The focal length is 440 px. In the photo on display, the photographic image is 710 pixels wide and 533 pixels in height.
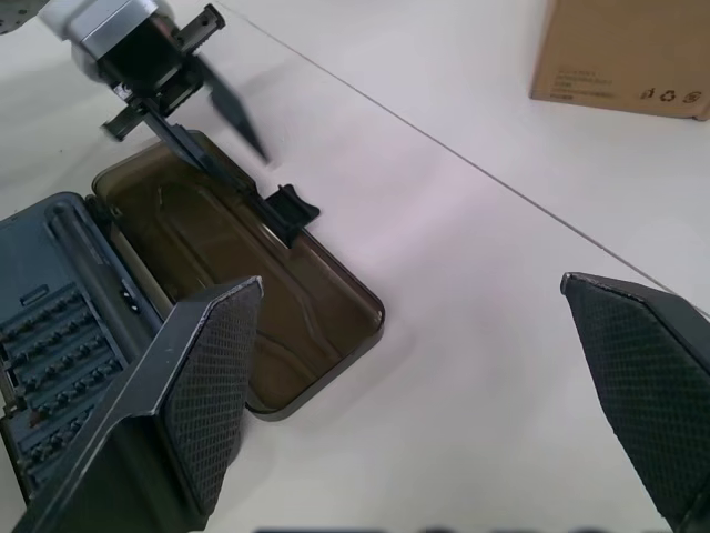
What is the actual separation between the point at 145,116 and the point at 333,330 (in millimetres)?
181

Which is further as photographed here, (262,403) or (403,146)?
(403,146)

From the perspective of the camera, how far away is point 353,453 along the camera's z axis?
0.622 ft

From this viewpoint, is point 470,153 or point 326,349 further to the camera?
point 470,153

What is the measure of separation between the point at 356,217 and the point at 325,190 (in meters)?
0.03

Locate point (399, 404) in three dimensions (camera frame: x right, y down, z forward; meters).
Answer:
(0.023, 0.064, 0.201)

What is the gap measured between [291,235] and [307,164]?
6.7 centimetres

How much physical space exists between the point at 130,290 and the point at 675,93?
0.38 meters

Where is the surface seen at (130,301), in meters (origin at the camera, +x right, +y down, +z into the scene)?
(-0.115, 0.018, 0.227)

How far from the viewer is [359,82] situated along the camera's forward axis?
1.196 ft

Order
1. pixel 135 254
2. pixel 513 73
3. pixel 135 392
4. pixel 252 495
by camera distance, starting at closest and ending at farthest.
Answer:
pixel 135 392
pixel 252 495
pixel 135 254
pixel 513 73

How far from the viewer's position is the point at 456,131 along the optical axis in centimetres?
32.3

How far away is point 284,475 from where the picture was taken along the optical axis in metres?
0.19

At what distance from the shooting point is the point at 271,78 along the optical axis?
37.1cm

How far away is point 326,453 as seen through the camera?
0.624ft

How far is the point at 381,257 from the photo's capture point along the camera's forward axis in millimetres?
252

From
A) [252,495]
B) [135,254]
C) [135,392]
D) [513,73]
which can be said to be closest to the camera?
[135,392]

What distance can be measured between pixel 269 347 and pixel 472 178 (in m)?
0.17

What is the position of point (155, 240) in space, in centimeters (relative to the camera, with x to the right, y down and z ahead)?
(-11.8, -1.6, 26.4)

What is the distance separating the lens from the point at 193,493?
0.07 m

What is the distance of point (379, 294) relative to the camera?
0.774 ft

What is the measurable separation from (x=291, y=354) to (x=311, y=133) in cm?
17.9
